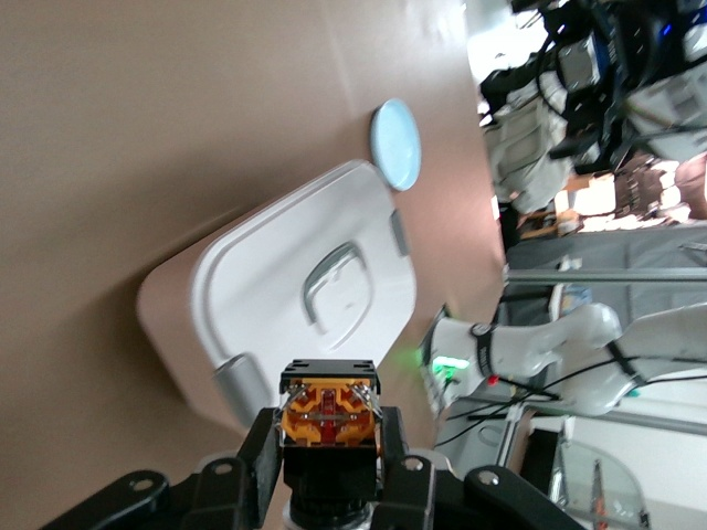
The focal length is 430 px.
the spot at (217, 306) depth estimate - 13.5 in
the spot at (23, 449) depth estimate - 14.4 in
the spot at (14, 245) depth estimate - 14.3 in
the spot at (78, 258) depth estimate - 15.9 in
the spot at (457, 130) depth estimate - 50.4 in
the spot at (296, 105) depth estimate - 26.4 in
